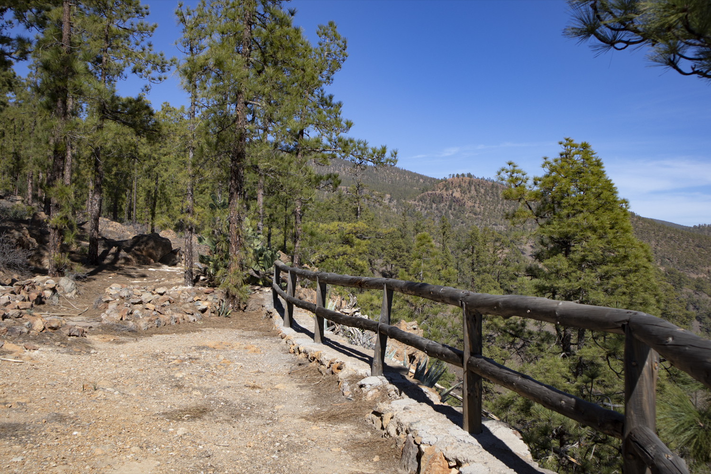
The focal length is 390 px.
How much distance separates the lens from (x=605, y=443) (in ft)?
29.3

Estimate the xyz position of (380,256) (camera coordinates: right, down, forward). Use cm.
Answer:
(403, 313, 6259)

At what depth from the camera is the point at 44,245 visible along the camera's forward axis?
11.5m

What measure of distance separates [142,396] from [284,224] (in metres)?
19.5

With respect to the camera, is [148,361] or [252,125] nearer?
[148,361]

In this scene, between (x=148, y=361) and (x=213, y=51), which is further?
(x=213, y=51)

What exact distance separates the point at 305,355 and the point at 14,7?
35.7ft

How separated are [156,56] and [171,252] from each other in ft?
25.4

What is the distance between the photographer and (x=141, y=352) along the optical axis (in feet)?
18.3

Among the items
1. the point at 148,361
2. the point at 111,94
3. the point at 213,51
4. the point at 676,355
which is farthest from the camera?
the point at 111,94

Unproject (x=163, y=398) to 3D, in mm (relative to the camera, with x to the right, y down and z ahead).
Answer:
(-1975, 1663, 4047)

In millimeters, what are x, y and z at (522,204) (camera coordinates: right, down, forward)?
(8921, -1759, 21031)

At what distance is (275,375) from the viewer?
5.20m

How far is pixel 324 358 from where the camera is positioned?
5.09 meters

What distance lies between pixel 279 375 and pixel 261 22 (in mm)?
7577

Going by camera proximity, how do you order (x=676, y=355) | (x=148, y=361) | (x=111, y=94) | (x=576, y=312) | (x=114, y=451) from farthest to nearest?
(x=111, y=94) > (x=148, y=361) > (x=114, y=451) > (x=576, y=312) > (x=676, y=355)

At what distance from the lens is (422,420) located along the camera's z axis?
3125mm

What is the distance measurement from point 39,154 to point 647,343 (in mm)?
27633

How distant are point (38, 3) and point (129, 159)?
4801 mm

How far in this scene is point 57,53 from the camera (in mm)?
8977

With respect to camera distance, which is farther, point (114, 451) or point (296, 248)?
point (296, 248)

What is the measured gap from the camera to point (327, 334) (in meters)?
6.77

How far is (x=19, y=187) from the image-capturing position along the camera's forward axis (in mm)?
33906
